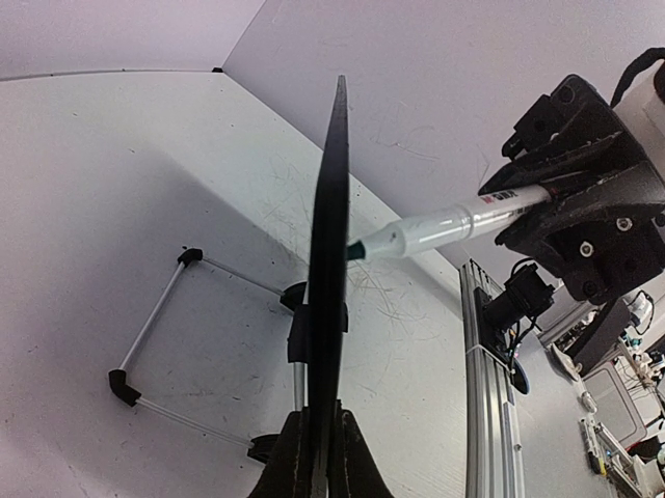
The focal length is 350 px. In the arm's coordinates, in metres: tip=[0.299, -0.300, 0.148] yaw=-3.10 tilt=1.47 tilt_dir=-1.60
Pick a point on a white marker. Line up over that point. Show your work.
White marker: at (405, 238)
Going straight down, the gripper lands: below the image
Gap right in the image ≈ -0.016 m
Gap up in the image ≈ 0.013 m
Image right, in the arm's axes = (cos(yaw), sin(yaw)) = (cos(-3.10), sin(-3.10)) = (-0.999, -0.042)
Image up, in the arm's axes = (-sin(yaw), cos(yaw)) = (0.042, -0.999)
Move = gap right × image right + gap up × image up = -0.016 × (-0.999, -0.042) + 0.013 × (0.042, -0.999) = (0.017, -0.012) m
New position = tip + move = (0.299, -0.300) + (0.017, -0.012) = (0.316, -0.312) m
Distance to move = √(0.017² + (-0.012)²) = 0.021 m
Lined up before the move (within 0.02 m)? 0.021 ≥ 0.02, so no
